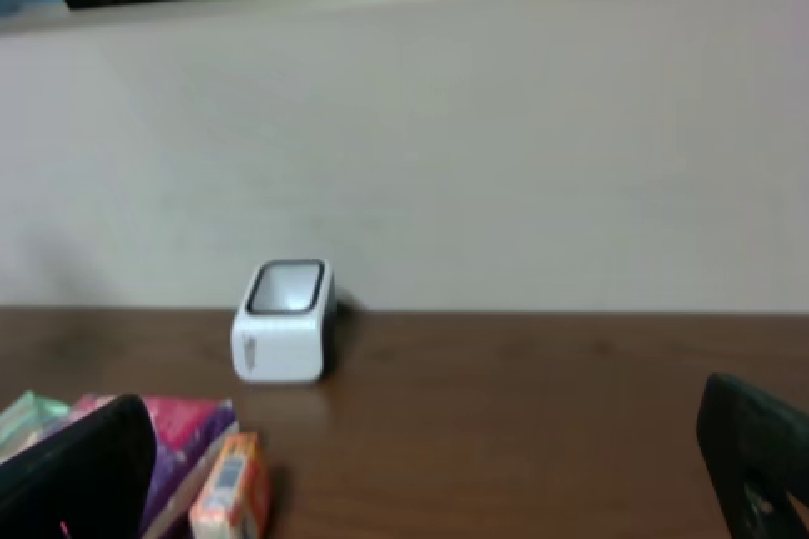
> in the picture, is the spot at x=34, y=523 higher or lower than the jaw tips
lower
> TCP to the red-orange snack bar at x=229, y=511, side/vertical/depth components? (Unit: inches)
4 left, 8 down, 6 forward
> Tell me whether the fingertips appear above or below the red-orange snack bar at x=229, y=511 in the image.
above
